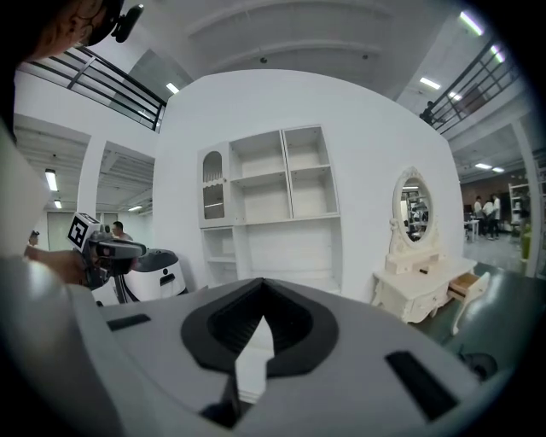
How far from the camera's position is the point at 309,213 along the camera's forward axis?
39.20 inches

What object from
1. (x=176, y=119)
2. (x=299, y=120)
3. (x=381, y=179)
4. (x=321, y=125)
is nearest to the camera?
(x=321, y=125)

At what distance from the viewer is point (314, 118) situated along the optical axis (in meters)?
0.960

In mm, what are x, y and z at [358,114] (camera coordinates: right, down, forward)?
(860, -986, 876)

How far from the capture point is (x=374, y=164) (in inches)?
34.15

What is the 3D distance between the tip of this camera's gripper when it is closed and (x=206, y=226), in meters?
0.910

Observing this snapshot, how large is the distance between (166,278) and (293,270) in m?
1.096

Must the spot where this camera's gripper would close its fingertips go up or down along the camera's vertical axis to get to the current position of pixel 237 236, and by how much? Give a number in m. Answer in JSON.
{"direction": "down", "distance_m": 0.081}

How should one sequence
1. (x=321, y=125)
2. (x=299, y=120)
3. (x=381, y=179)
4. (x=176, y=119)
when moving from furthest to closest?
(x=176, y=119) → (x=299, y=120) → (x=381, y=179) → (x=321, y=125)

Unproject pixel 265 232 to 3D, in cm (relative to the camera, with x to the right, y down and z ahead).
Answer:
(-2.2, 12.0, 107.1)

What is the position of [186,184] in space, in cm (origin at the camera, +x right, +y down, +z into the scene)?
(-89.0, -36.5, 124.1)

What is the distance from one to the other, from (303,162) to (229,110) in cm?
101.1

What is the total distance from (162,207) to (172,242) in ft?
1.540

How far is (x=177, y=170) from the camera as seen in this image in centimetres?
128.6

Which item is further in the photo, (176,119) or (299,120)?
(176,119)

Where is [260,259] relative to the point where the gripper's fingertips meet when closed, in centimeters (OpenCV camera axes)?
(-6.0, 29.9, 97.4)

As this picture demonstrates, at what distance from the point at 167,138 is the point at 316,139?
1930mm

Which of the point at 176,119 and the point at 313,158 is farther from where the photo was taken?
the point at 176,119

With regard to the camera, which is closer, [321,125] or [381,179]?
[321,125]

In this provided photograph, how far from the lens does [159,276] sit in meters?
0.805

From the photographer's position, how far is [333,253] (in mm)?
908

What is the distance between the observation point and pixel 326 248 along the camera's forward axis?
95.9 centimetres

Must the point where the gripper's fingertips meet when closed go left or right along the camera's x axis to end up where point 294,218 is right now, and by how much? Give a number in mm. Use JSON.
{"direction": "right", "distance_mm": 169}

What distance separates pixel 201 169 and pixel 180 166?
64.7 cm

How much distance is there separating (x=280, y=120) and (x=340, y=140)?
57.0 cm

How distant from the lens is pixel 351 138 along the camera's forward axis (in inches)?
35.53

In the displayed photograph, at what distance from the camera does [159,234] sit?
53.68 inches
